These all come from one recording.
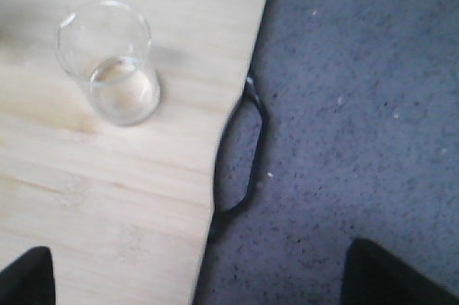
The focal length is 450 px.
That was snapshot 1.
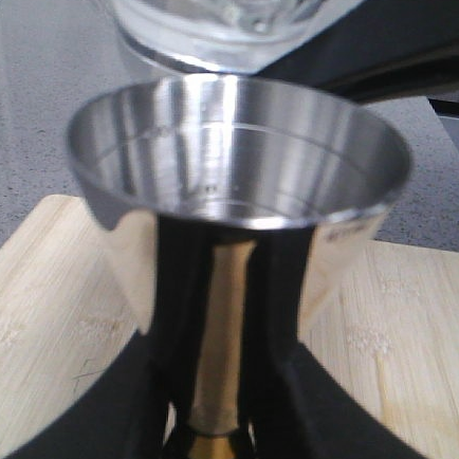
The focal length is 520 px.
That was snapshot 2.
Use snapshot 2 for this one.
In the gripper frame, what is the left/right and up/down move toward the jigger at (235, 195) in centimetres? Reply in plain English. 0.4 cm right and 3.9 cm up.
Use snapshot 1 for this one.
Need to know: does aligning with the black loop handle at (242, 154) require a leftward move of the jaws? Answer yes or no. No
